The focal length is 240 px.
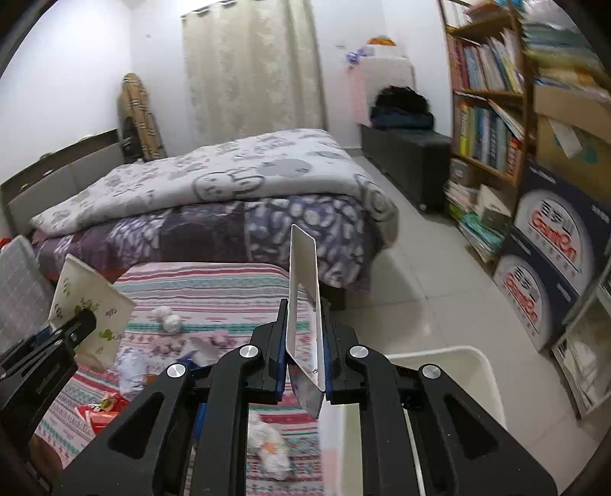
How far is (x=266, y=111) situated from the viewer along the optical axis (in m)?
2.169

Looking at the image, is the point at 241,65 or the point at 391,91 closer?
the point at 391,91

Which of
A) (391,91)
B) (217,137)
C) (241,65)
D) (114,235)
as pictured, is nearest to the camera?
(114,235)

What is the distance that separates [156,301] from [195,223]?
0.224 meters

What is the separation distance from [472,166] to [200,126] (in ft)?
8.515

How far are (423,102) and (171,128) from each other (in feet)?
8.659

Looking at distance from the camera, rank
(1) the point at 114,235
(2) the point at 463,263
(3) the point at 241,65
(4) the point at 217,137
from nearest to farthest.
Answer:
(1) the point at 114,235 → (2) the point at 463,263 → (3) the point at 241,65 → (4) the point at 217,137

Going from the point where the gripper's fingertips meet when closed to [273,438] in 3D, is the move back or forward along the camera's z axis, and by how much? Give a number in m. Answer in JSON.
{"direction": "forward", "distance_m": 0.068}

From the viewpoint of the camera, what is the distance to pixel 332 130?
7.427ft

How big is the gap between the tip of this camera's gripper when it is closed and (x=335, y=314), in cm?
60.6

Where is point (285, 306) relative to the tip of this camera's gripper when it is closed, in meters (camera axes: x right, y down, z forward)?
(-0.011, -0.009, -0.019)

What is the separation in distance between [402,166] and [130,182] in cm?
184.3

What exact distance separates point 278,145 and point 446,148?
33.39 inches

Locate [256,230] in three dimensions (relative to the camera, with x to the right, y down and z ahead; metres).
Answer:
(-0.116, -0.045, 0.541)

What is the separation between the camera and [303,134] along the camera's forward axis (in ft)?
4.517

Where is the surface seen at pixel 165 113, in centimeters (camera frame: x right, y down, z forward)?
(-166.2, -161.4, 207.6)

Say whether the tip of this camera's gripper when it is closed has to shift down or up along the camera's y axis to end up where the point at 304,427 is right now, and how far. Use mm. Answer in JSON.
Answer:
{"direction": "down", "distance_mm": 178}

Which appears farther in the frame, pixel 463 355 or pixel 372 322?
pixel 372 322

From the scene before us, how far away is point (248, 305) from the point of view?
1.349 ft

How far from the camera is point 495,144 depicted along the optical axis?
629 millimetres

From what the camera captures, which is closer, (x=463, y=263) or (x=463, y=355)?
(x=463, y=355)

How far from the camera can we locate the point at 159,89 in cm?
190.0

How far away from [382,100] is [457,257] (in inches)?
52.73

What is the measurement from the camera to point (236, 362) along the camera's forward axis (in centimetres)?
7.0

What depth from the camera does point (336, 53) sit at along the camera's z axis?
177.4 centimetres

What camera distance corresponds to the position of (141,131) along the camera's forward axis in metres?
1.867

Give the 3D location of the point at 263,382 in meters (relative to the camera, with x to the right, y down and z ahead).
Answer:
(-0.014, 0.043, 0.066)
